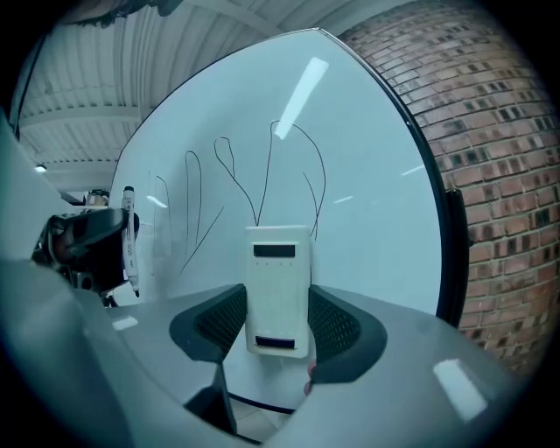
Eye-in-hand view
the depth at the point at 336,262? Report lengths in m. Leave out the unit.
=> 0.116
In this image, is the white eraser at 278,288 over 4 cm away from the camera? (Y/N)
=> Y
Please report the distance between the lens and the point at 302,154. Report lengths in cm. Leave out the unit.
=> 13.3
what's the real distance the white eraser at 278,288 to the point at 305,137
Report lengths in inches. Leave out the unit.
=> 6.1
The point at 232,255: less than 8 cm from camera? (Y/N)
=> N
